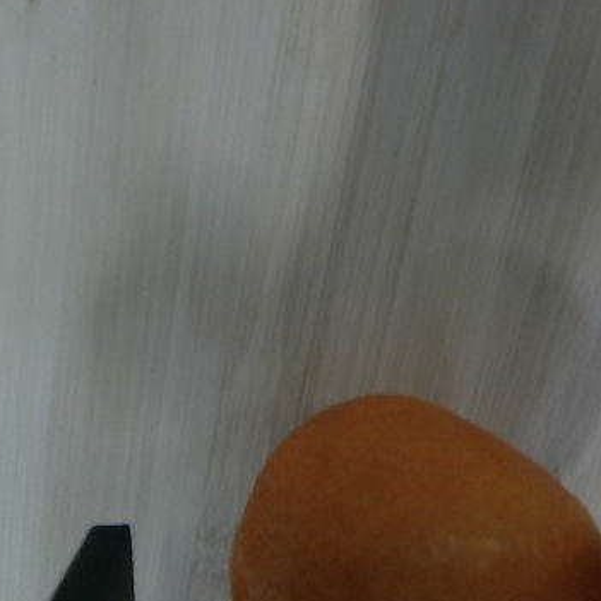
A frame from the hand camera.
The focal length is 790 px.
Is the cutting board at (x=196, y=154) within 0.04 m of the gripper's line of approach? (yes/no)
No
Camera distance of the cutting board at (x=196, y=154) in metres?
0.171
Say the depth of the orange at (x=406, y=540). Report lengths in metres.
0.140
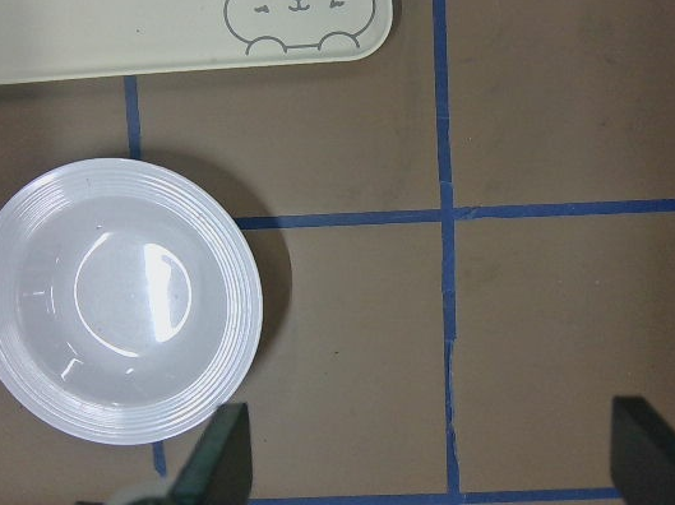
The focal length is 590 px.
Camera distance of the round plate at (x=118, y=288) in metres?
0.477
